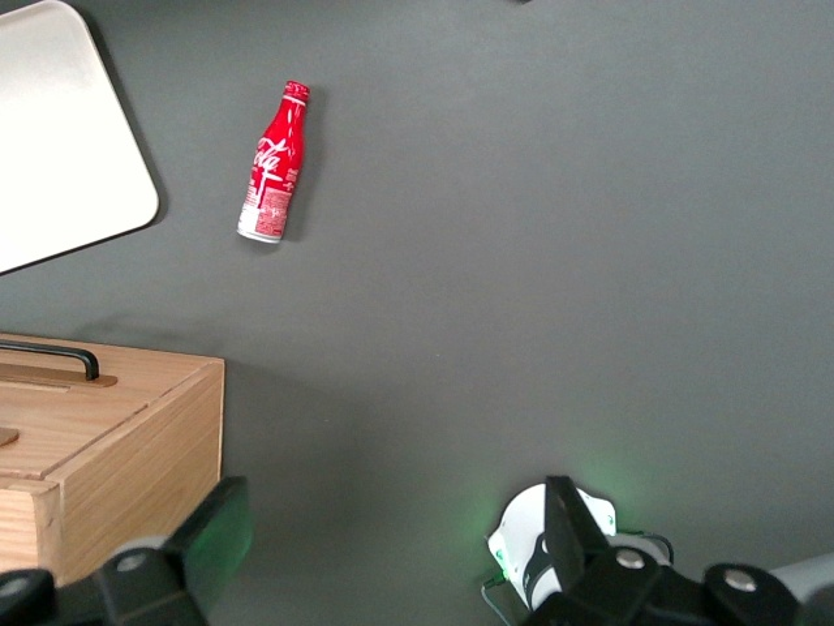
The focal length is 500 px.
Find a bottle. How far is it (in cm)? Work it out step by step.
Location: (274, 163)
Endpoints: (258, 241), (297, 83)
Span in pixels = √((297 - 258)² + (241 - 83)²) = 163 px
Physical span ≈ 18.8 cm
Distance = focal length · physical span / span in pixels = 500 · 18.8 / 163 = 57.7 cm
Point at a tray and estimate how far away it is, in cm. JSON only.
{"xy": [51, 144], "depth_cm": 60.8}
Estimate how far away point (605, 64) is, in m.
0.603
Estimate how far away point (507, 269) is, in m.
0.652
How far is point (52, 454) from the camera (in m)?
0.394
